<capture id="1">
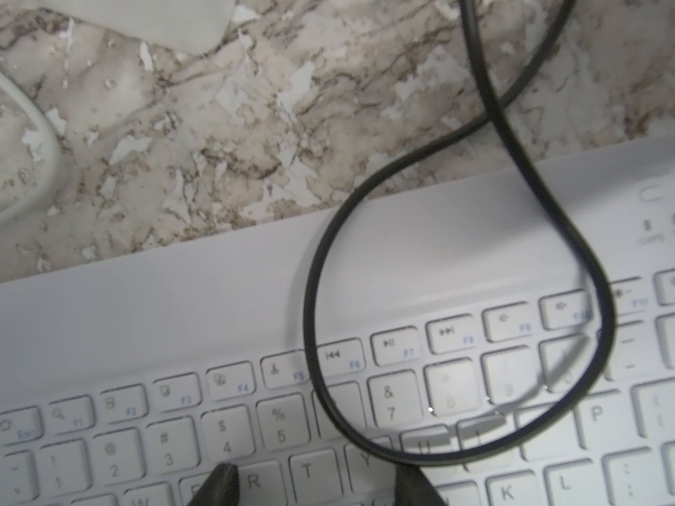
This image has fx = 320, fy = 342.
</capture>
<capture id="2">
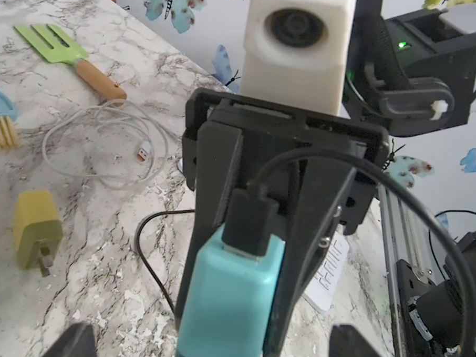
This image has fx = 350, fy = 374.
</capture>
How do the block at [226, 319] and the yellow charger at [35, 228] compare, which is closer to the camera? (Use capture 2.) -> That's the block.
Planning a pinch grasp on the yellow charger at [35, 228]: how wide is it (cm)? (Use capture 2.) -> Roughly 4 cm.
